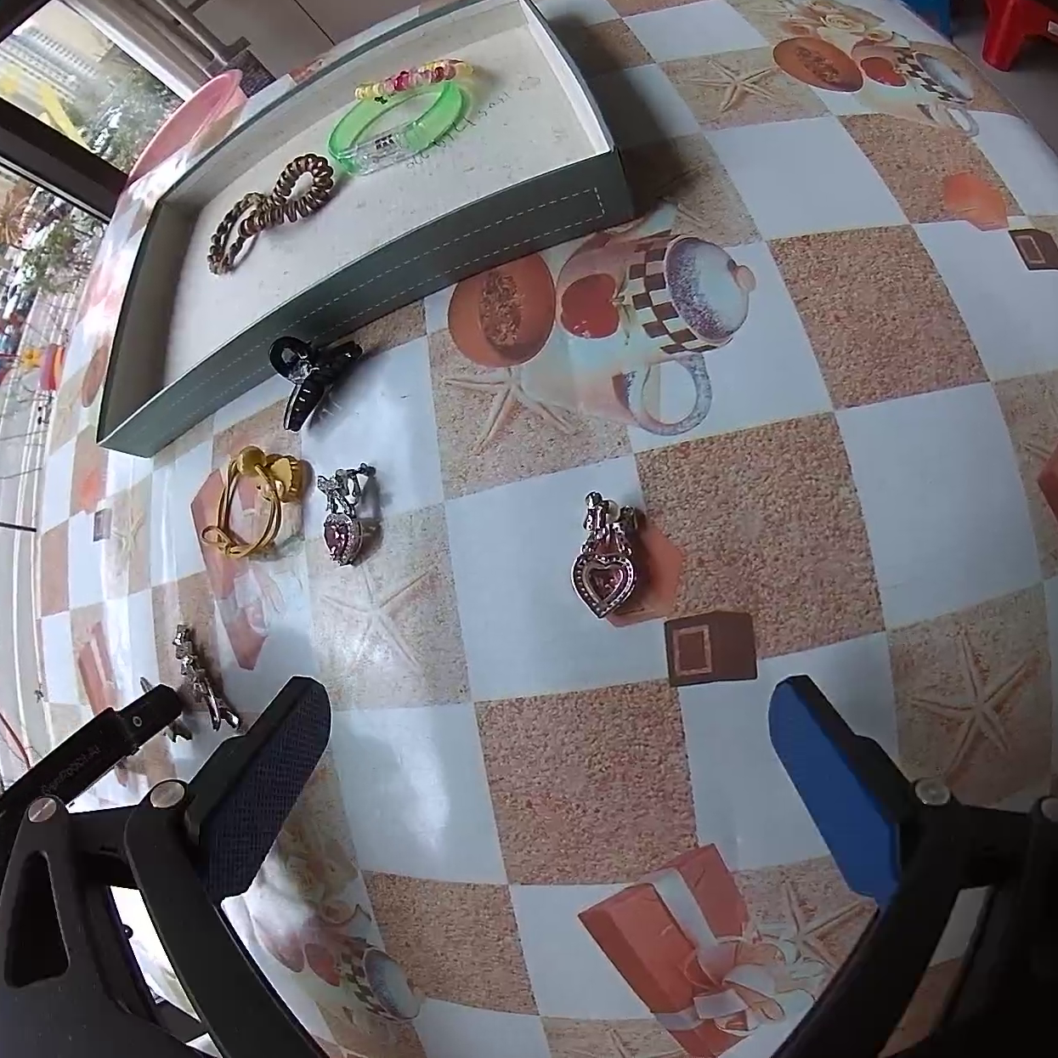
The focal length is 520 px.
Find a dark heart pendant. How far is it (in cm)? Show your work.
Location: (606, 580)
Opposite edges: (598, 617), (607, 554)
Apparent span = sqrt((607 - 598)^2 + (617 - 554)^2) = 64 px
Real span: about 1.8 cm
Depth = focal length * real span / apparent span = 520 * 1.8 / 64 = 14.6 cm
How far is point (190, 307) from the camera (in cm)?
24.3
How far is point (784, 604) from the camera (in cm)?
13.6
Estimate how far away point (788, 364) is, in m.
0.14
